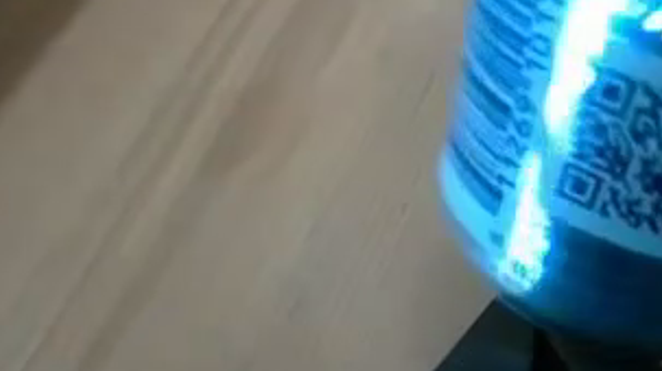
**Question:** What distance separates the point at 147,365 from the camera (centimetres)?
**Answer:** 12.3 centimeters

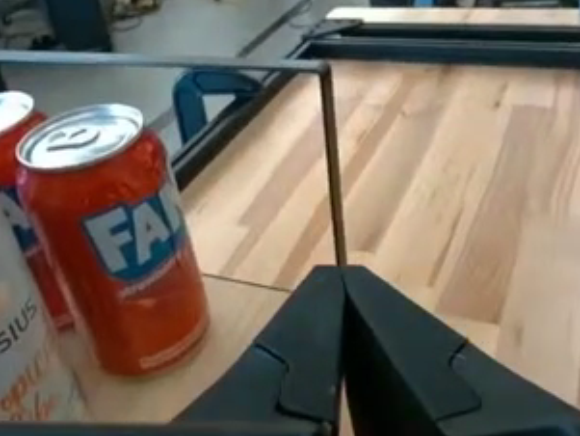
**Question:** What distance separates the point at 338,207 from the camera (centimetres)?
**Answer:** 30.2 centimeters

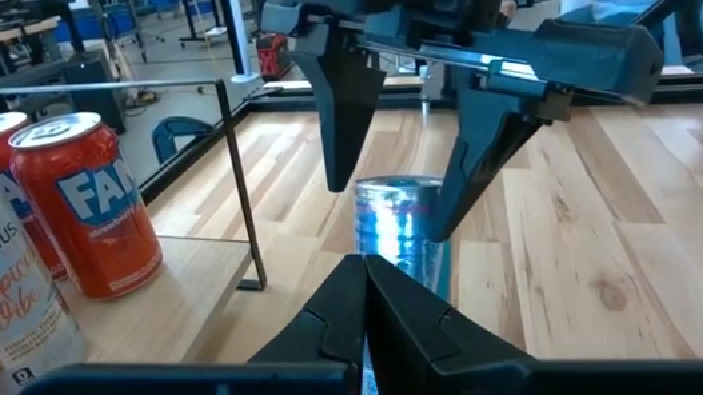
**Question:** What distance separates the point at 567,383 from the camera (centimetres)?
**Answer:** 3.6 centimeters

